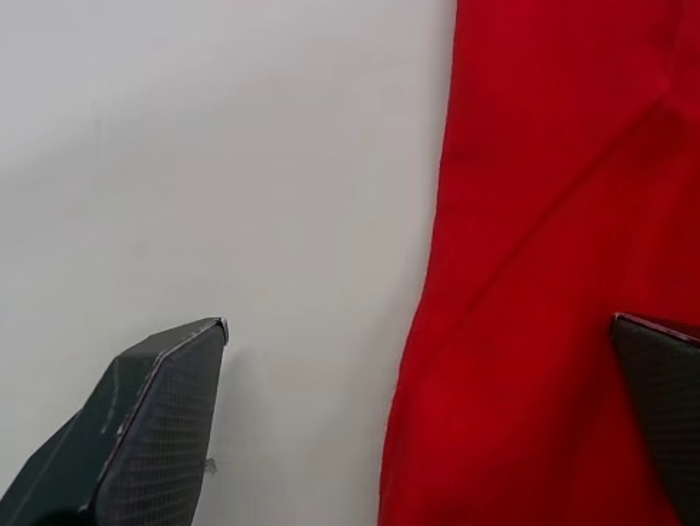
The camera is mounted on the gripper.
> Find the depth of the surface at (546,109). Measure in centimeters.
10.8cm
> Checking: how far is the surface at (270,365) from my camera right now, in centimeters?
10.7cm
> how far away is the surface at (375,176) from the camera in this shot
Measure in centimeters.
11.8cm
> Where along the depth axis is the surface at (580,425), counting from the camera, in centimeters?
9.0cm
> How far does the camera sit from the surface at (656,322), in centimeters?
8.5cm
